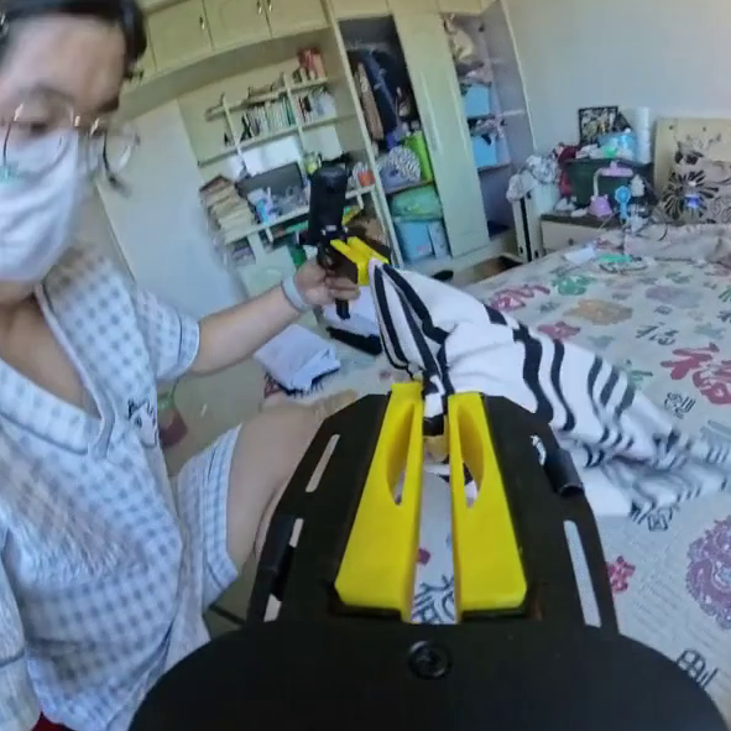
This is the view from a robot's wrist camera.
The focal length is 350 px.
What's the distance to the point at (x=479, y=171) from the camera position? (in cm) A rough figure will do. 230 centimeters
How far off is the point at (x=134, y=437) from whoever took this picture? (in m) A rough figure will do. 0.31 meters
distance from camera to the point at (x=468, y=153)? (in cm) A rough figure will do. 209 centimeters
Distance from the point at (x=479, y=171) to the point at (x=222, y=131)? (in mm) 1868 millimeters
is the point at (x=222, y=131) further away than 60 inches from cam Yep
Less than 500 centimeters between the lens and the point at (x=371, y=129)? Yep
